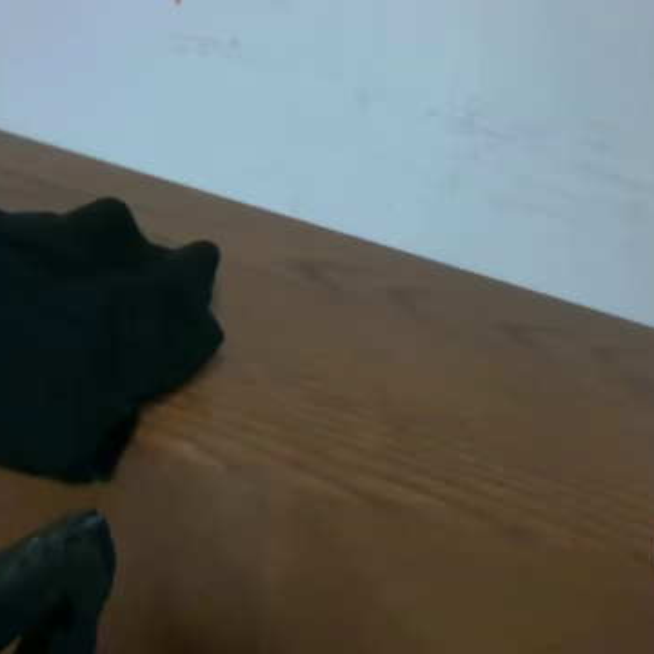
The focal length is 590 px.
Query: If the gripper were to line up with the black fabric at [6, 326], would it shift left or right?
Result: left
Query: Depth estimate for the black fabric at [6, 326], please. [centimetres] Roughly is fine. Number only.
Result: 28
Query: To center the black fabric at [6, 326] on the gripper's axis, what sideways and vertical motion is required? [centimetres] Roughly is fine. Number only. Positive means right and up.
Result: [-19, -5]
